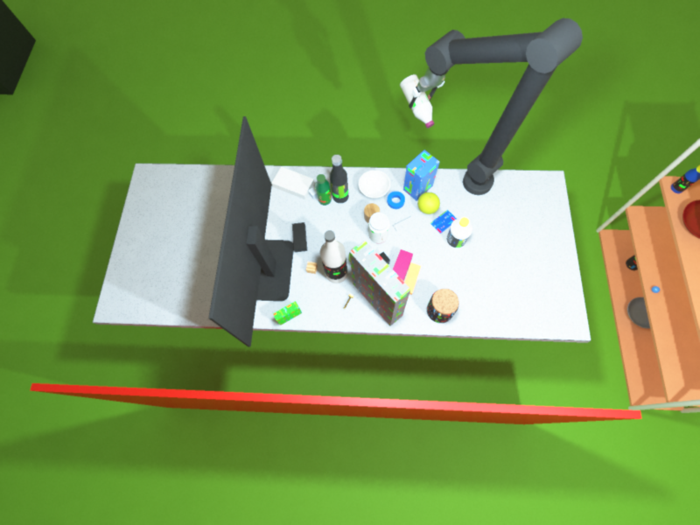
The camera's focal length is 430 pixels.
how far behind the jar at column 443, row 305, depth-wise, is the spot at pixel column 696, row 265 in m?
About 0.34 m.
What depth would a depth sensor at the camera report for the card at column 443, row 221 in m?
Roughly 1.51 m.
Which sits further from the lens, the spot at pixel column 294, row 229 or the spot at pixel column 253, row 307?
The spot at pixel column 294, row 229, it's more distant.
